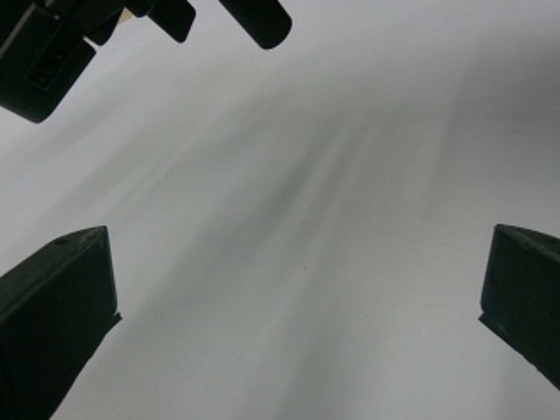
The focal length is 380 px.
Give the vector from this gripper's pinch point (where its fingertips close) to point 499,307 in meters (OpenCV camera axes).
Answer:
(0.045, 0.015, -0.025)

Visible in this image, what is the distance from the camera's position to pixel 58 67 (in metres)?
0.136

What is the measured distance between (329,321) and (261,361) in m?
0.040

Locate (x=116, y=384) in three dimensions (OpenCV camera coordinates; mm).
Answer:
(-79, 84, 180)

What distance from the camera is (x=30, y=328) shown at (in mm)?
60

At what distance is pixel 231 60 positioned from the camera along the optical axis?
0.394 m

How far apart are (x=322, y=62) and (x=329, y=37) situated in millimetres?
57

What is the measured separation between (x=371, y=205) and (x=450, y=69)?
19.7 cm

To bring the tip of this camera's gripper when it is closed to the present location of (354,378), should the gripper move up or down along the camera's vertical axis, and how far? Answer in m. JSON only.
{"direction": "down", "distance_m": 0.071}

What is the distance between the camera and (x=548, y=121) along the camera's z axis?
29.9 cm

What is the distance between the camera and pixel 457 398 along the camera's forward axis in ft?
0.558

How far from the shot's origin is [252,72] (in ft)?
1.230

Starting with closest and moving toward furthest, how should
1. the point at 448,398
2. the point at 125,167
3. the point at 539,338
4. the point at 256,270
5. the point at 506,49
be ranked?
1. the point at 539,338
2. the point at 448,398
3. the point at 256,270
4. the point at 125,167
5. the point at 506,49

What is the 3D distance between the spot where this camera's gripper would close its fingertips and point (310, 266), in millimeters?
110

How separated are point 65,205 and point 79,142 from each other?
0.075m

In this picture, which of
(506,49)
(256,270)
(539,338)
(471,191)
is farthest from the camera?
(506,49)

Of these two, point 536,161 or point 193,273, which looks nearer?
point 193,273

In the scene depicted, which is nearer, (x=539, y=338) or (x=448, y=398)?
(x=539, y=338)

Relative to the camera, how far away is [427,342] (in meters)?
0.188

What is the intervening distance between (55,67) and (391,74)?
0.985ft

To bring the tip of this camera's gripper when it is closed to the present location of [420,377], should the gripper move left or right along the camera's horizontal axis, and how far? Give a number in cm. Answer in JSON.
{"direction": "right", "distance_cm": 5.9}

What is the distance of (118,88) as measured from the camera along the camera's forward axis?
0.370 meters

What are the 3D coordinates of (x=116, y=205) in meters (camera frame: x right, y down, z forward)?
(-0.114, -0.003, 0.261)

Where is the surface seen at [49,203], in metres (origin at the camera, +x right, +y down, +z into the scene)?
(-0.165, -0.004, 0.265)

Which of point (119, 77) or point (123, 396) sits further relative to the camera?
point (119, 77)

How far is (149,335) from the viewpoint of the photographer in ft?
0.644

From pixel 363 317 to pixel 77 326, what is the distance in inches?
6.04
